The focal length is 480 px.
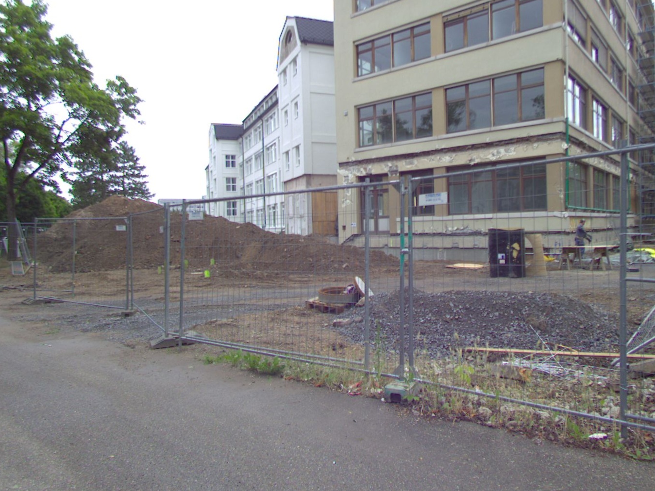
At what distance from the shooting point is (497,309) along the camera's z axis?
22.6 feet

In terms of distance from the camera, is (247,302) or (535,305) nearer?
(535,305)

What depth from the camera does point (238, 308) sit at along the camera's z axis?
34.3ft

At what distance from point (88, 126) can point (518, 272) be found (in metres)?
17.2

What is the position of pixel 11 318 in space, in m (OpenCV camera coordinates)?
(-6.32, 1.41, 9.82)

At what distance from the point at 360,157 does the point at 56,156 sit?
16.0m

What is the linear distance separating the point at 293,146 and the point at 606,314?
126 ft

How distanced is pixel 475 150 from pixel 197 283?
52.6ft

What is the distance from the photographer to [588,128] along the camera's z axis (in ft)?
86.4

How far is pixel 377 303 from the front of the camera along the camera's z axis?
767 cm

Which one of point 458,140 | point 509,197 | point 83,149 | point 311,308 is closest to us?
point 311,308

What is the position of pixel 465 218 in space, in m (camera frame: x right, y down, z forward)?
(7.16, -1.37, 24.93)

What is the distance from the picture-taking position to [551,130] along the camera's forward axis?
22.0m

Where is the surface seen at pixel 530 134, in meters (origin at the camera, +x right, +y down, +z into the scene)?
(9.62, -5.12, 22.63)

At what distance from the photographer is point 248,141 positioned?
77.6 metres

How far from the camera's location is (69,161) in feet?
78.3

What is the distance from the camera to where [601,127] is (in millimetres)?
29876

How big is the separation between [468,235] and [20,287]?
19589 mm

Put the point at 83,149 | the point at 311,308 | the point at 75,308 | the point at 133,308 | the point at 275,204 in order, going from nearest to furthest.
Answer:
the point at 311,308 < the point at 133,308 < the point at 75,308 < the point at 83,149 < the point at 275,204

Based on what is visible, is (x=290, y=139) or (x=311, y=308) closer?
(x=311, y=308)

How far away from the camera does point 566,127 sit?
2203 cm

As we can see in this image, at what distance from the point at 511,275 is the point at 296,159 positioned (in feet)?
103

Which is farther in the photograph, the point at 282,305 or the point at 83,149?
the point at 83,149
